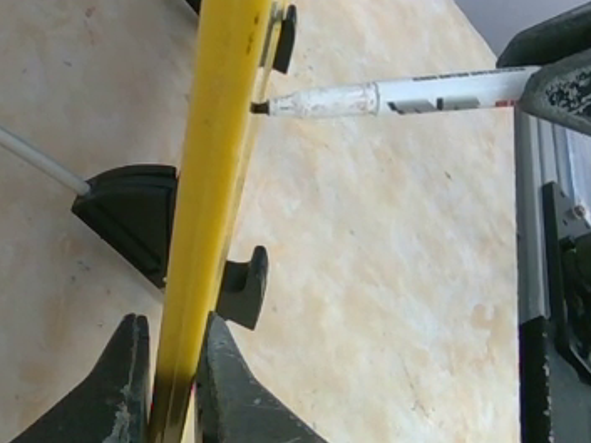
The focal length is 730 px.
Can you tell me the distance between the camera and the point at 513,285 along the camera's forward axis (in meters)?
0.52

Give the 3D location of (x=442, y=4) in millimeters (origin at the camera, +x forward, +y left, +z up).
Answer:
(703, -132, 200)

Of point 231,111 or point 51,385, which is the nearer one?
point 231,111

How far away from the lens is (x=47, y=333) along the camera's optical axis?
0.21 meters

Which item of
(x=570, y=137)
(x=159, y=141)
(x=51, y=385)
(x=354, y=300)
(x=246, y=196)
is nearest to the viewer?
(x=51, y=385)

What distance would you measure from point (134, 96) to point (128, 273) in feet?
0.27

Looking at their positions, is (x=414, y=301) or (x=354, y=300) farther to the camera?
(x=414, y=301)

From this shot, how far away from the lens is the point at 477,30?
753 millimetres

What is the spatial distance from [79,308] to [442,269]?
0.887 ft

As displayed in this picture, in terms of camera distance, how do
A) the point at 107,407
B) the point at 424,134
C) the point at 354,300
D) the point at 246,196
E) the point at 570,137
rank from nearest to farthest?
the point at 107,407, the point at 246,196, the point at 354,300, the point at 424,134, the point at 570,137

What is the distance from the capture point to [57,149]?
0.24m

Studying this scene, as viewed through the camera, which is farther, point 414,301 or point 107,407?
point 414,301

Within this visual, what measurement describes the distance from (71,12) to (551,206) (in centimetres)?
46.3

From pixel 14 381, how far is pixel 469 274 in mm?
333

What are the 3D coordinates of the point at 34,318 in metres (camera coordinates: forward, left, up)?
(0.204, 0.077, -0.029)

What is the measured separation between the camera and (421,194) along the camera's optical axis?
0.47 m

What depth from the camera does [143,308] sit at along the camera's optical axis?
0.24m

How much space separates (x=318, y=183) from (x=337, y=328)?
0.08 meters

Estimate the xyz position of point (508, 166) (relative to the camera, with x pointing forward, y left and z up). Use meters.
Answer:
(0.631, -0.170, 0.045)

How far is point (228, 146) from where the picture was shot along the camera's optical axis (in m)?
0.08

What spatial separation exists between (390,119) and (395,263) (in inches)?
4.70

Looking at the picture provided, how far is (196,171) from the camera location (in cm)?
8.4

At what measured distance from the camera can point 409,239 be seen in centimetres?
42.6
